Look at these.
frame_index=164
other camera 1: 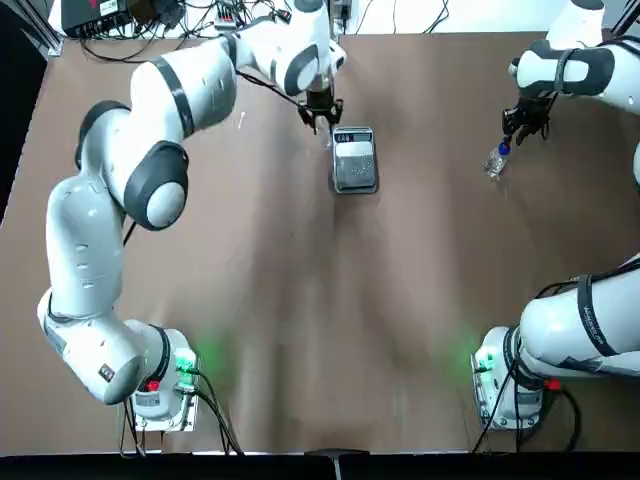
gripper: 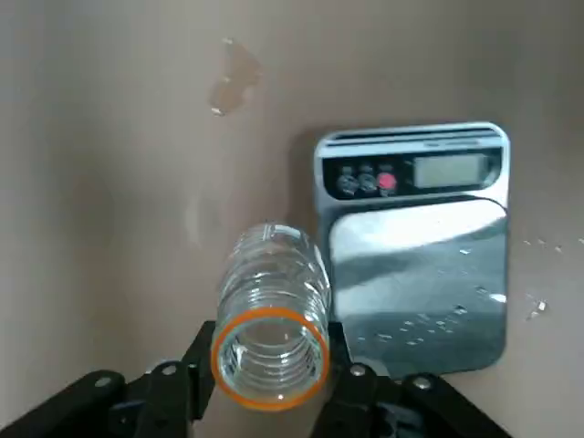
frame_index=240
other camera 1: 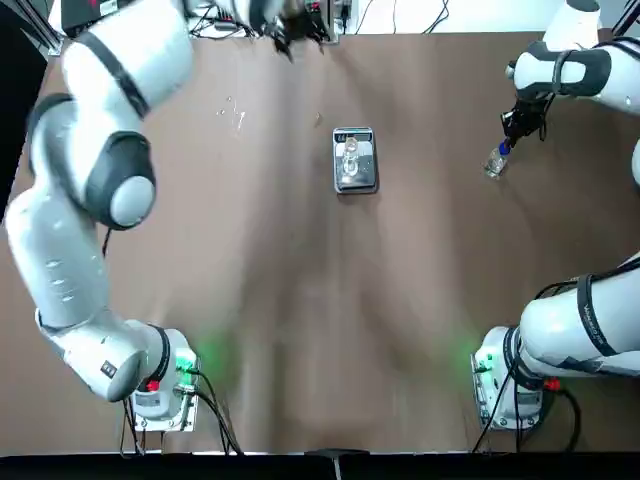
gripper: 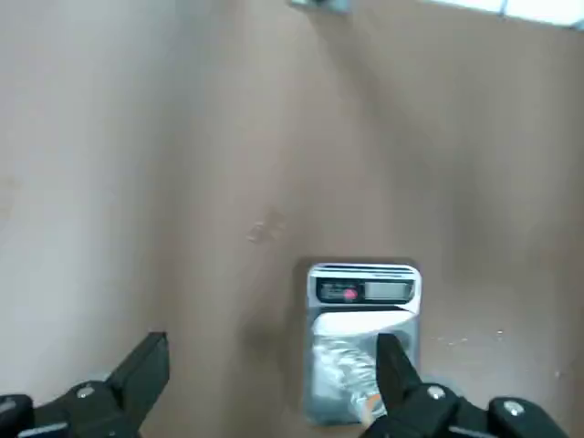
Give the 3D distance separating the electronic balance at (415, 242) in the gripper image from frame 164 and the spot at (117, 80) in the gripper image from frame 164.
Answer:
About 0.239 meters
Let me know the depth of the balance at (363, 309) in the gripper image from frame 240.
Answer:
About 0.460 meters
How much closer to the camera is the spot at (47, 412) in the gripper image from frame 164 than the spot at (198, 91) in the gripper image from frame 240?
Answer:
0.348 meters
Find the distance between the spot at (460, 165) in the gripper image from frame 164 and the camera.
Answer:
About 0.262 meters
